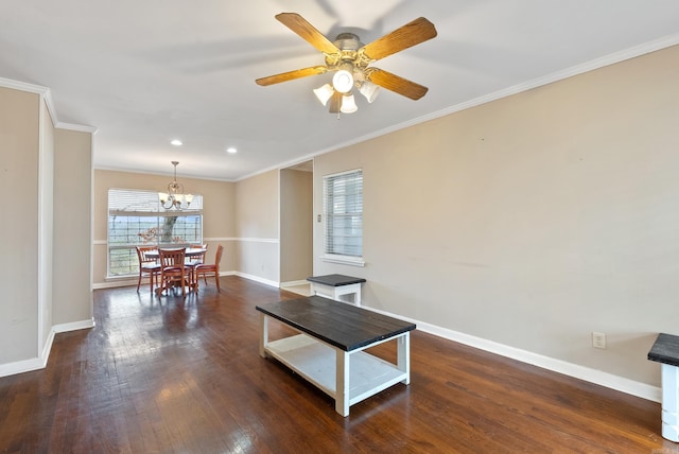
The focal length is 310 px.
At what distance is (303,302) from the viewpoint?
3.04 metres

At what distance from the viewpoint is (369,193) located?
13.7 feet

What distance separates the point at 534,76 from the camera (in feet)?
8.46

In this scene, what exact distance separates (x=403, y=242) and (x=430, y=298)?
722 millimetres

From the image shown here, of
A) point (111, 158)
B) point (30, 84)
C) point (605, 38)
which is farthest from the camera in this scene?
point (111, 158)

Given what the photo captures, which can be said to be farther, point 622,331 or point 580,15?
point 622,331

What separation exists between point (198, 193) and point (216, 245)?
1.34 m

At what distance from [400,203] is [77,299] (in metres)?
4.04

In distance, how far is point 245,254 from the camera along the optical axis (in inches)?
293

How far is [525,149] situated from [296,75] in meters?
2.10

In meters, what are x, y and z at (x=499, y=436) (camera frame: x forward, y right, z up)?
(1.77, 0.93, -1.21)

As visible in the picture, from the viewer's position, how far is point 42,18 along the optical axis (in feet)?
5.93

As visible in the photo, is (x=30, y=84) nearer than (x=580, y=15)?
No

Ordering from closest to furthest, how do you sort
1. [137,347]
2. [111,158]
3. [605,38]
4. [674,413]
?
[674,413] < [605,38] < [137,347] < [111,158]

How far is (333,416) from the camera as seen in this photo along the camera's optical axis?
6.43 ft

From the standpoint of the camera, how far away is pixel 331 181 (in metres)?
4.93

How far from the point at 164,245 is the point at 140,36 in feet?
19.3

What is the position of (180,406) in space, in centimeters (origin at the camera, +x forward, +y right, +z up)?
(207, -108, -122)

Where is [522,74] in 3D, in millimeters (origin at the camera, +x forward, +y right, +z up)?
(2541, 1523, 1267)

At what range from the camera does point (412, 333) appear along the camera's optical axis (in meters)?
3.52

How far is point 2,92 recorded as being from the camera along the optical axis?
2.53 m

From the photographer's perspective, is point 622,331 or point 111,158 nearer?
point 622,331

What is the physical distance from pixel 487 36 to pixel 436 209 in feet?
5.73
